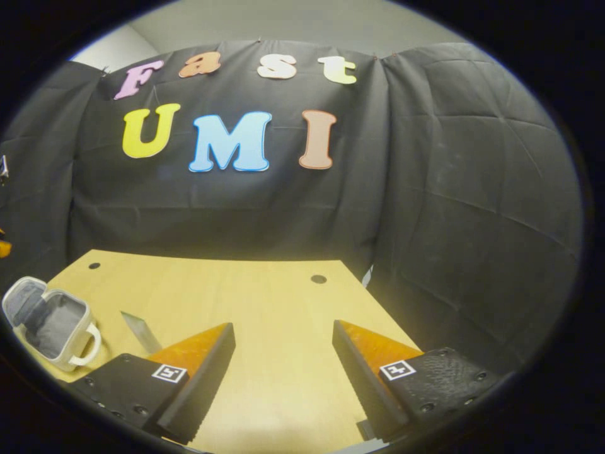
1. Work out how far point <358, 162> is from the camera's viewpoint.
1032 mm.
2. Could you estimate how far point <396, 347> is from the camera?
97 mm.
3. distance from camera to point <368, 197>?
1075 mm.
4. what is the distance from camera to point <317, 258> minus the distance to point <182, 222>
227 mm.
